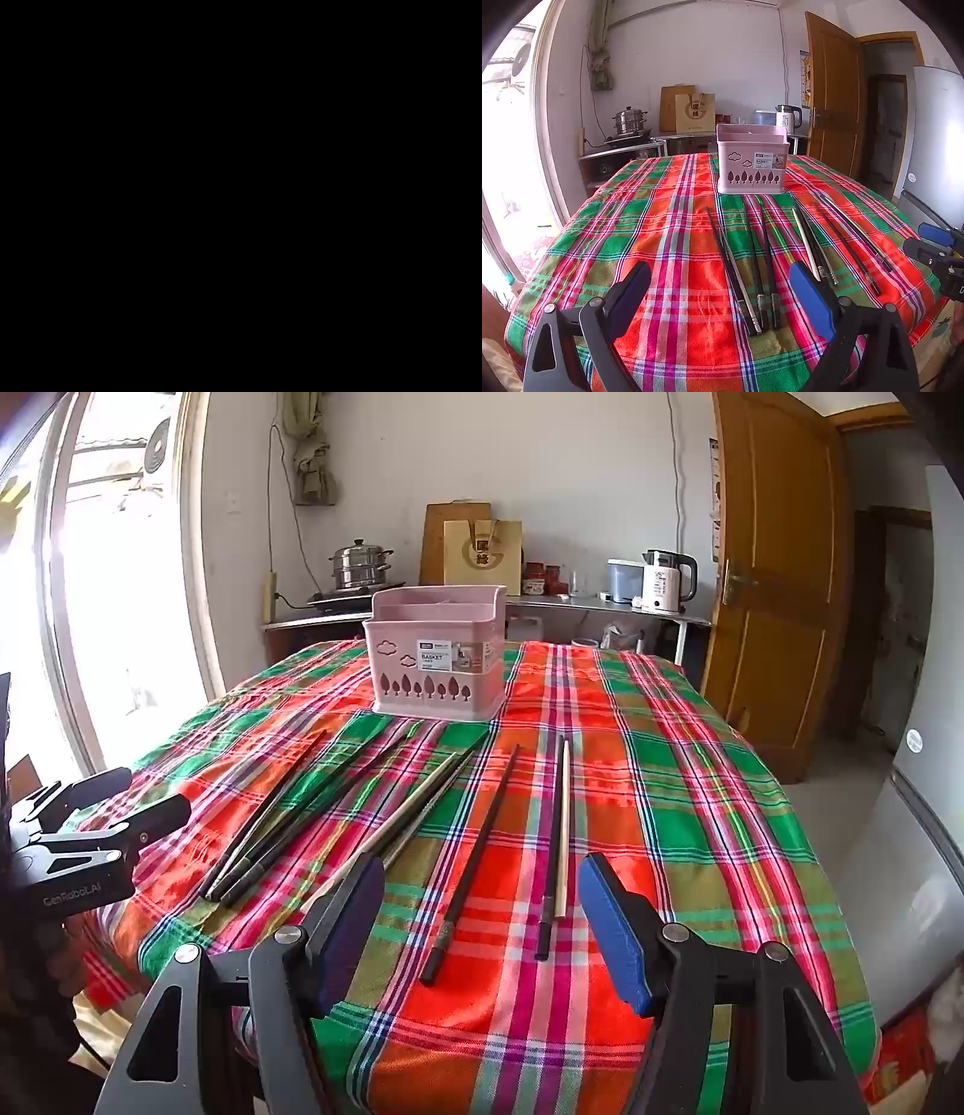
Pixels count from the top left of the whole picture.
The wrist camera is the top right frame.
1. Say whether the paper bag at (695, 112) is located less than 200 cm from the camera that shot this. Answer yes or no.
Yes.
